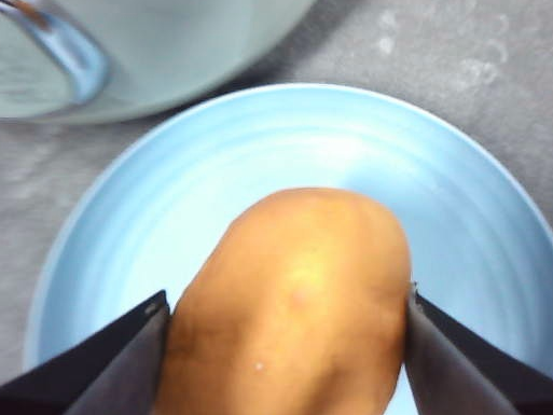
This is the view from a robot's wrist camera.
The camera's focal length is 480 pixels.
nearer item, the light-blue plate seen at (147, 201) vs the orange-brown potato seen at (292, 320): The orange-brown potato
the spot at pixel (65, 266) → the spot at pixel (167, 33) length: 10.1 centimetres
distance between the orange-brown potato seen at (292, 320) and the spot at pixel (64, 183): 16.9 centimetres
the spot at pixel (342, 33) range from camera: 23.6 centimetres
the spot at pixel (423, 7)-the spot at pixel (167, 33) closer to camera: The spot at pixel (167, 33)
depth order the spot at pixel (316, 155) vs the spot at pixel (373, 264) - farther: The spot at pixel (316, 155)
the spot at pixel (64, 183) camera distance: 23.0 centimetres
